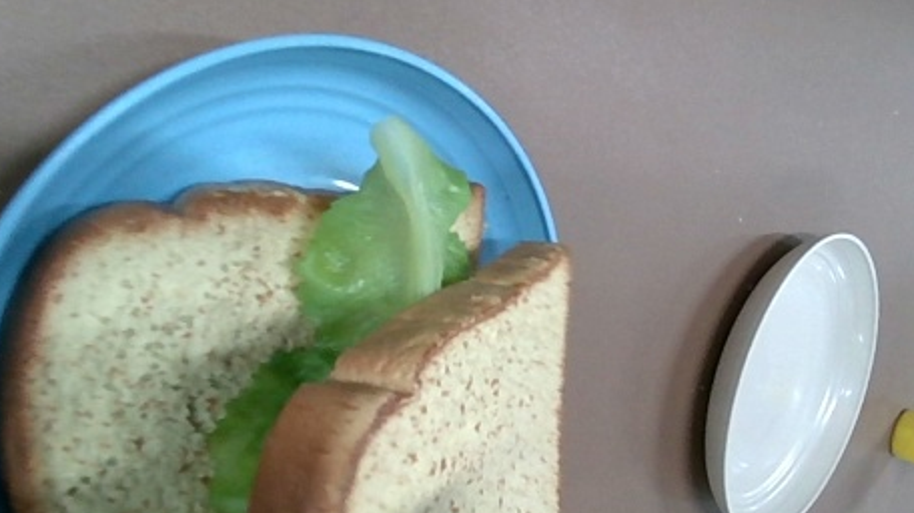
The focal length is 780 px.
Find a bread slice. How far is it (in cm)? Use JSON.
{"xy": [151, 311], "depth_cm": 19.1}
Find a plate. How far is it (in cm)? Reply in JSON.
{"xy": [792, 373], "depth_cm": 51.2}
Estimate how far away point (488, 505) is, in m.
0.20
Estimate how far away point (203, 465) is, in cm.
20.8
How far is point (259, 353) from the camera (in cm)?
21.5
